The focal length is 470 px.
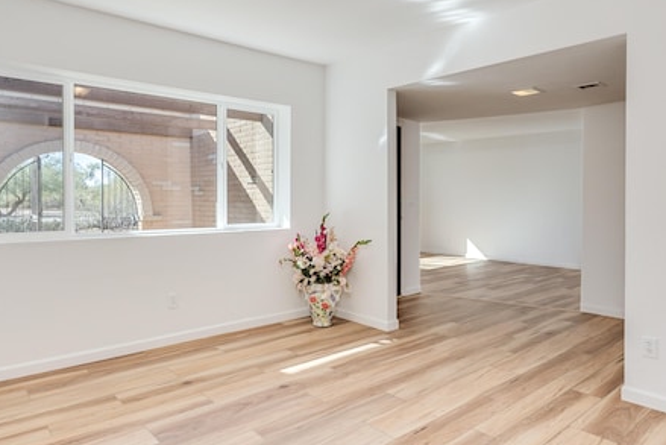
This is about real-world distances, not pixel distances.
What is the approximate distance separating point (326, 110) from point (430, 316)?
7.78 ft

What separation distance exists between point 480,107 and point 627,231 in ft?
8.47

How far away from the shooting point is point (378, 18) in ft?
11.5

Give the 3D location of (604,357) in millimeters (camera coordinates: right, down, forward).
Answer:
(2049, 1017, 3628)

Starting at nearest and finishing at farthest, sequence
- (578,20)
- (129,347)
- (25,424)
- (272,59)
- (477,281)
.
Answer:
1. (25,424)
2. (578,20)
3. (129,347)
4. (272,59)
5. (477,281)

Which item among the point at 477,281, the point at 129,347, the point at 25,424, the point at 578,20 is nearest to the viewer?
the point at 25,424

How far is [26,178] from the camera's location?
10.4ft

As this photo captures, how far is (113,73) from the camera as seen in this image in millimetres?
3414

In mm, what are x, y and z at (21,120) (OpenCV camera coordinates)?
(-2139, -700, 3152)

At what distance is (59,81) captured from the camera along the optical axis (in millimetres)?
3293

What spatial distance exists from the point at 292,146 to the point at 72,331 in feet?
8.04

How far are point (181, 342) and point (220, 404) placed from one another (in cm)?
127

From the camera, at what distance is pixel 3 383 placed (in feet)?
9.83

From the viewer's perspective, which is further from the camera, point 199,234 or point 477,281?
point 477,281

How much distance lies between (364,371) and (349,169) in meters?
2.04

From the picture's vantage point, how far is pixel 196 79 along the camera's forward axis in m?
3.87

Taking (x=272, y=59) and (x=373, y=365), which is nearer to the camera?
(x=373, y=365)

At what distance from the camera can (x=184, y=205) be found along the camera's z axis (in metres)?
3.97

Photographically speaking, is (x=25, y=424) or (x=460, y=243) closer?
(x=25, y=424)

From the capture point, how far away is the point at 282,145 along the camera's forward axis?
15.2 ft

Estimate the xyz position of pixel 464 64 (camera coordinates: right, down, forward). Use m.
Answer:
(1.00, -1.21, 3.58)

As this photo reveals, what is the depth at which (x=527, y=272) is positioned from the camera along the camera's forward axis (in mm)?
7811

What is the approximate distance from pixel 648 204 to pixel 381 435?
202 cm
